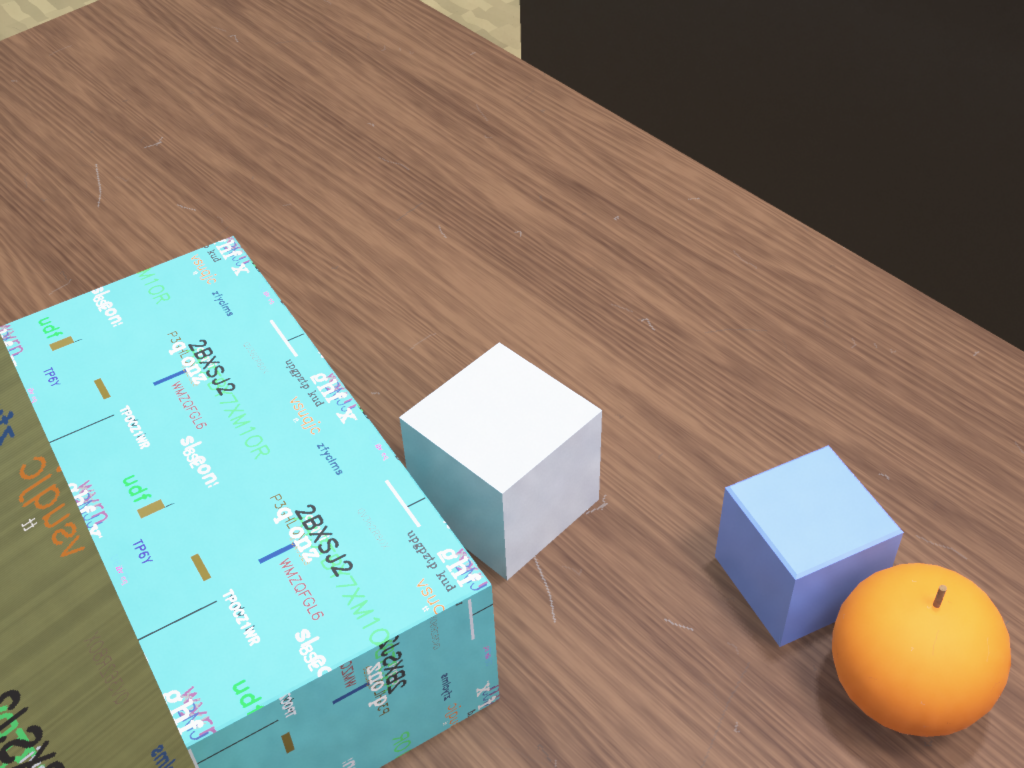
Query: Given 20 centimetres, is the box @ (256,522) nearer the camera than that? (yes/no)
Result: No
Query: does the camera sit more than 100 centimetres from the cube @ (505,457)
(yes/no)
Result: No
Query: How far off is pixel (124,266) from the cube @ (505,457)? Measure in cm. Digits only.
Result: 27.2
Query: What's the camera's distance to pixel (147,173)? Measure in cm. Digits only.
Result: 70.1
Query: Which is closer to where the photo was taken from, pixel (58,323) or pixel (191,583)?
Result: pixel (191,583)
